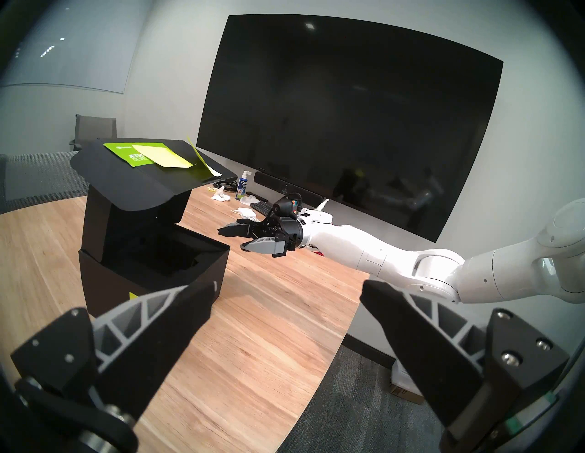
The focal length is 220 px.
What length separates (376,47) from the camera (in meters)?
0.98

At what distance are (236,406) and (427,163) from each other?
1156mm

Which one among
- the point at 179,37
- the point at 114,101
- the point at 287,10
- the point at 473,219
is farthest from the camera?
the point at 114,101

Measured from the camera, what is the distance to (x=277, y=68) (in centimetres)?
121.4

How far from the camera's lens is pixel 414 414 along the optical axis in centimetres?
110.4

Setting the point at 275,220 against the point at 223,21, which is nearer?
the point at 275,220

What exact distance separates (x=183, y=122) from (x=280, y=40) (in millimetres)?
1038

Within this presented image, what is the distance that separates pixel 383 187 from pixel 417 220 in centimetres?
23.4

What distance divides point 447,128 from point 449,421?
1213 mm

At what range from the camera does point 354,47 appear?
3.351 feet

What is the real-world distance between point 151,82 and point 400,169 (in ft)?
7.49

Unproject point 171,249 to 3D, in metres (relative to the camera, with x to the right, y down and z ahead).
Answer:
(-0.276, 0.056, 0.496)

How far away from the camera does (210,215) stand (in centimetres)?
104.4

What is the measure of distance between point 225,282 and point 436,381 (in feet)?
2.07

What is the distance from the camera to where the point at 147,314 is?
0.231 feet

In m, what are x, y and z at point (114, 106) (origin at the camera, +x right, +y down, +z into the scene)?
(-1.903, -1.288, 2.037)

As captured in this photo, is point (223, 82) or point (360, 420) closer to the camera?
point (360, 420)

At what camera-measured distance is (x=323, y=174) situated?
1230 mm

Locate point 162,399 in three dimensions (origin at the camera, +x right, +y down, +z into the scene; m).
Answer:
(-0.209, 0.284, 0.303)

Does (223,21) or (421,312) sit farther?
(223,21)

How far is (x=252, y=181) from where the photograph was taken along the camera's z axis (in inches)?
62.91

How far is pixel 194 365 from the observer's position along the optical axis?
0.38 metres

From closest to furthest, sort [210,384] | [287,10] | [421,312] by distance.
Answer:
1. [421,312]
2. [210,384]
3. [287,10]
